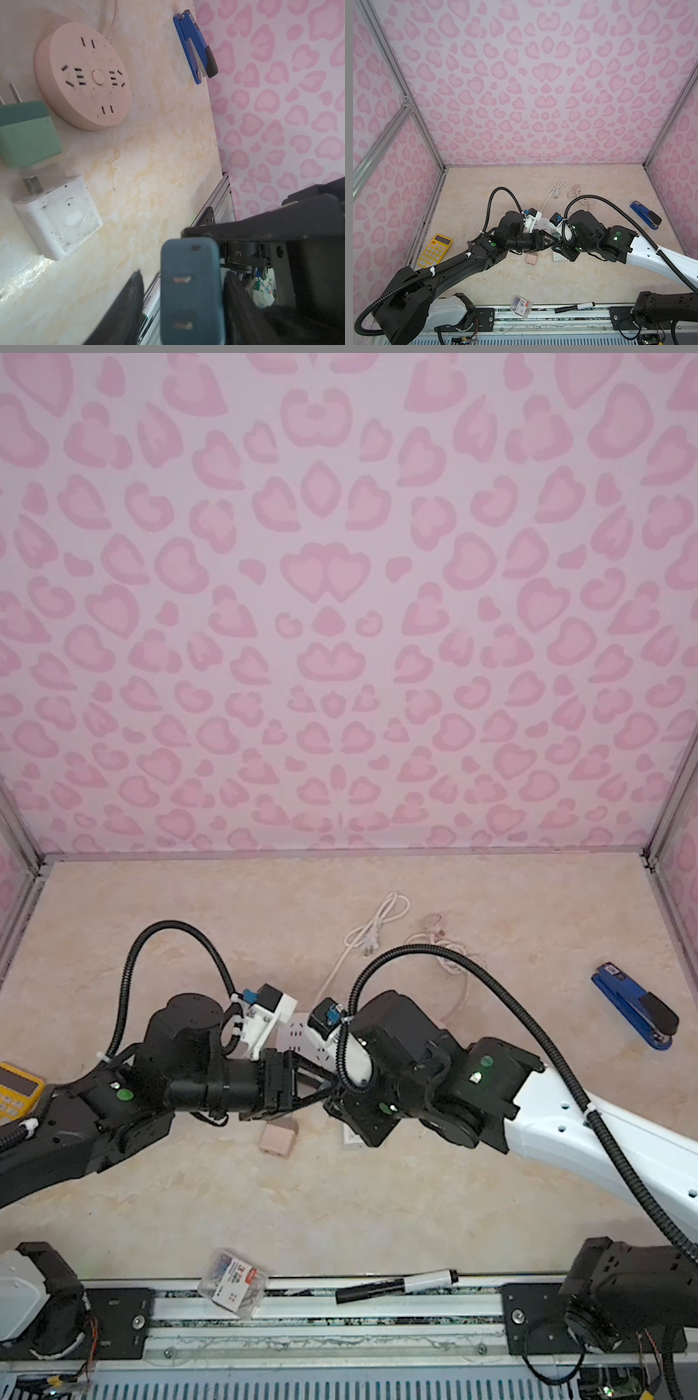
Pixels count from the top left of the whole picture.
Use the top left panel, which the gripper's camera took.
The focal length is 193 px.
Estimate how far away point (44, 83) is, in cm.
18.4
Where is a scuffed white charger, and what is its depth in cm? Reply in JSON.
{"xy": [57, 215], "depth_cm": 17.0}
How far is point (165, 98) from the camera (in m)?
0.39
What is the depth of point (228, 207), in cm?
68.6
